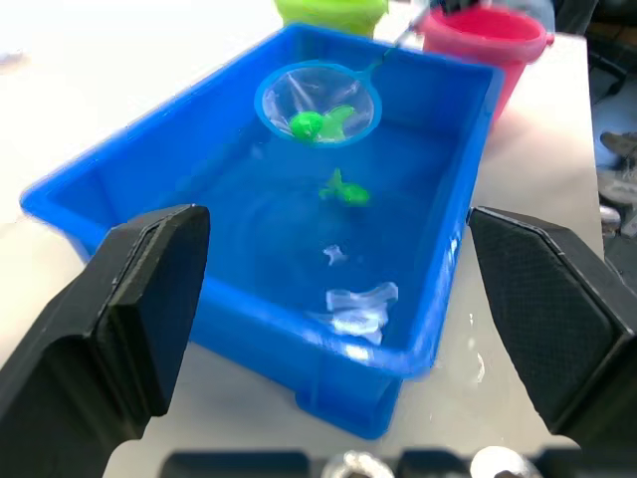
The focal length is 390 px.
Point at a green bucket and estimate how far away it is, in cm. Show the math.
Position in the image: (356, 17)
Edges: (283, 18), (379, 18)
Size in pixels = 379 − 283 = 96 px
True size ≈ 9.0 cm
Depth = focal length × true size ÷ size in pixels = 390 × 9.0 ÷ 96 = 36.6 cm
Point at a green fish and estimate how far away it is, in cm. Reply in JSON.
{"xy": [350, 193], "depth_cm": 26.6}
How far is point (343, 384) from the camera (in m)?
0.16
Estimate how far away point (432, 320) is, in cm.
14.0
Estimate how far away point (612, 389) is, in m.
0.06
